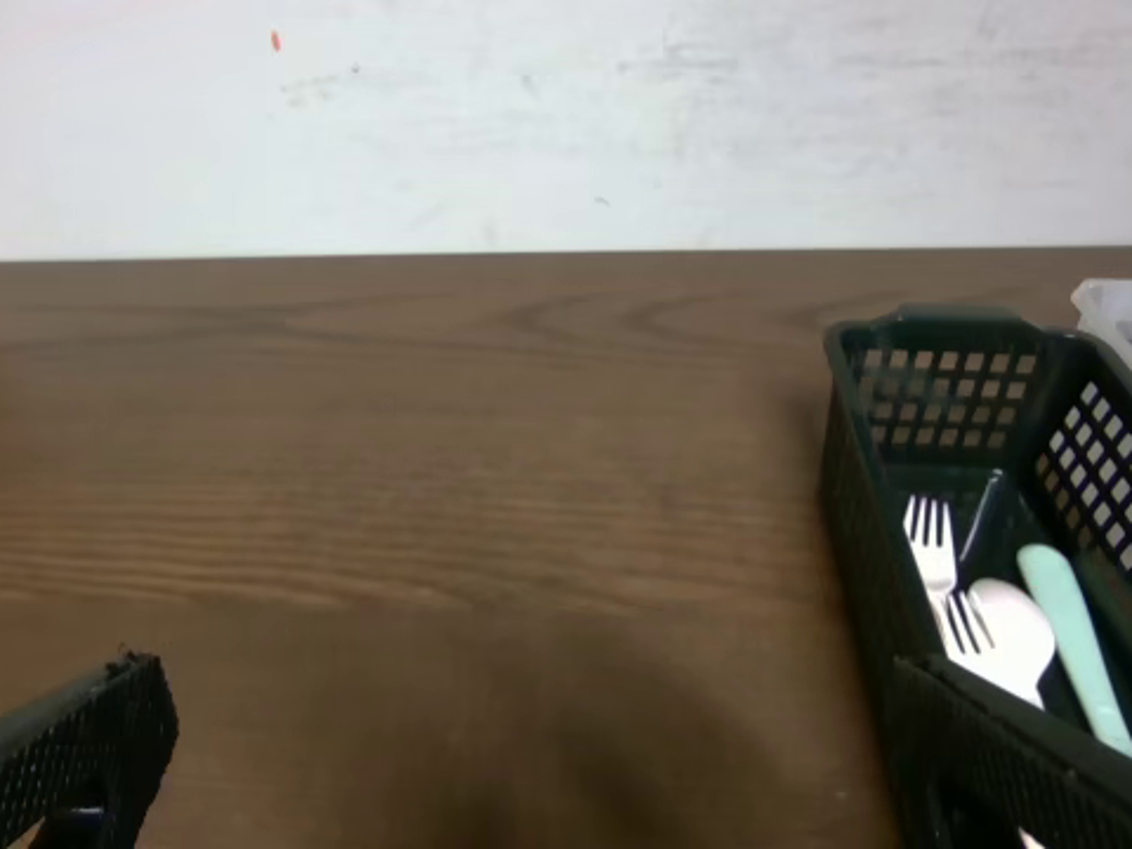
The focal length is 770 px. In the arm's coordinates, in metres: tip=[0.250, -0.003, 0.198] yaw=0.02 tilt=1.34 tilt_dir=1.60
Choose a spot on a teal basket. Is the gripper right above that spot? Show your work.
Teal basket: pixel (996, 416)
Where the gripper would land: below the picture
Gap right in the picture ≈ 0.241 m
Gap up in the picture ≈ 0.256 m
Picture right, in the arm's axes = (cos(yaw), sin(yaw)) = (cos(0.02), sin(0.02)) = (1.000, 0.020)
Picture up, in the arm's axes = (-sin(yaw), cos(yaw)) = (-0.020, 1.000)
Move = gap right × picture right + gap up × picture up = 0.241 × (1.000, 0.020) + 0.256 × (-0.020, 1.000) = (0.236, 0.261) m
Goal = tip + move = (0.250, -0.003) + (0.236, 0.261) = (0.486, 0.258) m
Length of the move = √(0.236² + 0.261²) = 0.352 m
Lined up (within 0.02 m)? 0.352 ≥ 0.02, so no
